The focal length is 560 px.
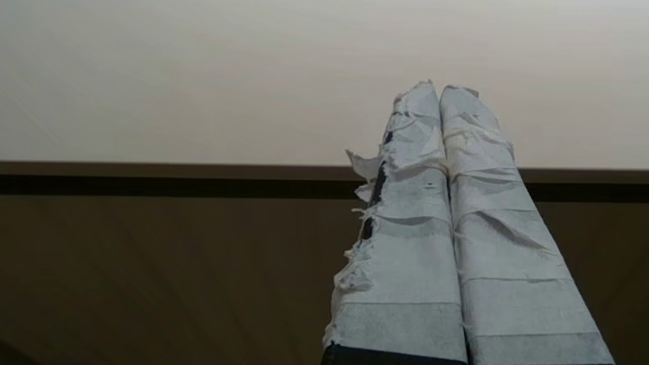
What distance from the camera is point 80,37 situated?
27.1 cm

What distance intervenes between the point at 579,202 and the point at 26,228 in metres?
0.234

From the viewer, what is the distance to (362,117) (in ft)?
0.746

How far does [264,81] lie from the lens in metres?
0.246

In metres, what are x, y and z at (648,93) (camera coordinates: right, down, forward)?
(0.137, -0.037, 0.221)

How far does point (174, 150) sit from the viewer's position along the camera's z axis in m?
0.227

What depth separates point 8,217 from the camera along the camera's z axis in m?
0.255

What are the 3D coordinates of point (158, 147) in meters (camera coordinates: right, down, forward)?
(-0.064, -0.014, 0.229)

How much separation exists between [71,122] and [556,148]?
0.643 feet

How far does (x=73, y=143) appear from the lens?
0.235 meters

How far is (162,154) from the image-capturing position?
0.226 m

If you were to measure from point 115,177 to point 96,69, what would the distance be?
0.196ft

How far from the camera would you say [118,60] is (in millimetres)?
260

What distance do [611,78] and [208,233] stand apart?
18.8 centimetres

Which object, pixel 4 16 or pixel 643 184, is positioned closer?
pixel 643 184

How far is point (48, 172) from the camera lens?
232 mm

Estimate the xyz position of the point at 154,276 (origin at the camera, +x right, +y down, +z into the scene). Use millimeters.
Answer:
(-82, 45, 291)

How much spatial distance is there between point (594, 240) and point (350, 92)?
0.125 m

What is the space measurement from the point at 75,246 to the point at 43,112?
63 mm
